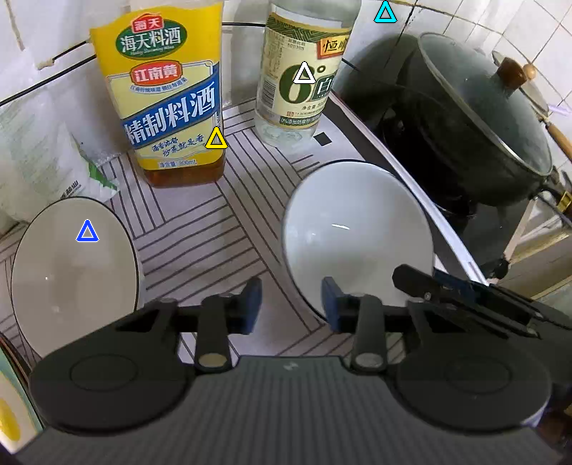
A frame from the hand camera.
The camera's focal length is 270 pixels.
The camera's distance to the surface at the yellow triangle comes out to 18.6 centimetres.
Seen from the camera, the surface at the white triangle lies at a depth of 17.7 centimetres.
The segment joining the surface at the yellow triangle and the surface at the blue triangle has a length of 12.2 centimetres.
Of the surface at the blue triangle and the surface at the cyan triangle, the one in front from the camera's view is the surface at the blue triangle.
